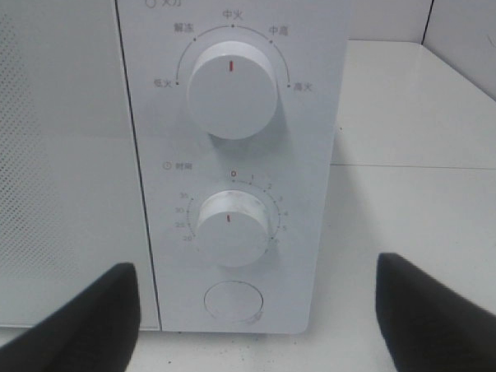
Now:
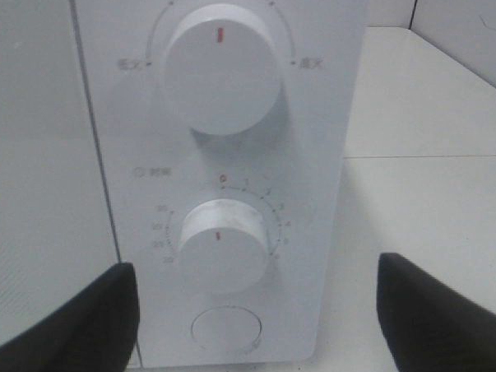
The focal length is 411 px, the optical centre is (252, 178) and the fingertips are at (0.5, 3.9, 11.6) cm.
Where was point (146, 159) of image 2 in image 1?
[173, 155]
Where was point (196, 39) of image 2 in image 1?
[213, 69]
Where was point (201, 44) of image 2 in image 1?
[217, 72]
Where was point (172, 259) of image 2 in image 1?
[191, 237]
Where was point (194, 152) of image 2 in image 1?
[211, 152]
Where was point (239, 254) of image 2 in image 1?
[245, 234]
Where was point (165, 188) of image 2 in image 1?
[187, 179]
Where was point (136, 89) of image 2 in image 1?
[167, 102]
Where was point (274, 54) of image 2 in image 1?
[272, 81]
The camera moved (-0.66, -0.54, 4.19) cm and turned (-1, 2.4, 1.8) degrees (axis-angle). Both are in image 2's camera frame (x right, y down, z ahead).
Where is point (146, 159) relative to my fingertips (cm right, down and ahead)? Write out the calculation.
Match in image 1: (173, 155)
Lens distortion: small
Corrected for the turn = (173, 155) rotated by (1, -2.4, -1.8) degrees = (154, 150)
Parallax in y = 150 - 159 = -9 px, too small to triangulate
Depth ≈ 15.3 cm
Right of the camera = (x - centre x) · depth / focal length = (146 - 252) · 15.3 / 411 = -3.9 cm
Down from the camera = (y - centre y) · depth / focal length = (159 - 178) · 15.3 / 411 = -0.7 cm
Offset = (right, down, depth) - fingertips = (-3.9, -0.7, 15.3) - (0.5, 3.9, 11.6) = (-4.4, -4.6, 3.7) cm
Would the fingertips close on that exact spot? no
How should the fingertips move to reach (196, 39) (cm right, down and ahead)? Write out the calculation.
Match in image 1: (213, 69)
Lens distortion: small
Corrected for the turn = (213, 69) rotated by (1, -2.4, -1.8) degrees = (192, 62)
Parallax in y = 62 - 39 = 23 px
Pixels from centre = 62 - 178 = -116 px
Depth = (focal length · move down - pixels from centre · move ahead) / parallax = (411 · (-0.54) - (-116) · 4.19) / 23 = (-221.94 - (-486.04)) / 23 = 264.1 / 23 = 11.5 cm
Right of the camera = (x - centre x) · depth / focal length = (196 - 252) · 11.5 / 411 = -1.6 cm
Down from the camera = (y - centre y) · depth / focal length = (39 - 178) · 11.5 / 411 = -3.9 cm
Offset = (right, down, depth) - fingertips = (-1.6, -3.9, 11.5) - (0.5, 3.9, 11.6) = (-2.1, -7.8, -0.1) cm
Would the fingertips close on that exact spot? no
